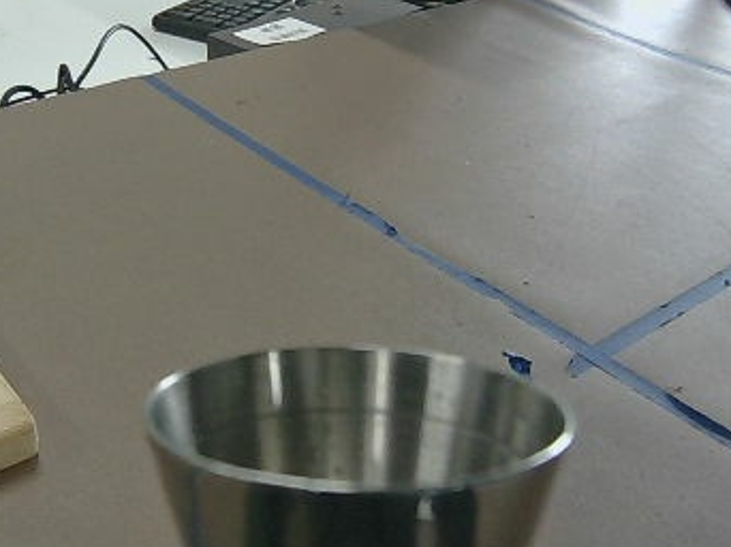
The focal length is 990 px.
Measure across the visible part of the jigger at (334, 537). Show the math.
Physical span ≈ 4.8 cm
Opposite edges: (182, 537), (529, 537)
Span in pixels = 529 - 182 = 347 px
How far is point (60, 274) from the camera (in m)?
0.500
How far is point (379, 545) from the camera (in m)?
0.127
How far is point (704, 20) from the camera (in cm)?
91.2
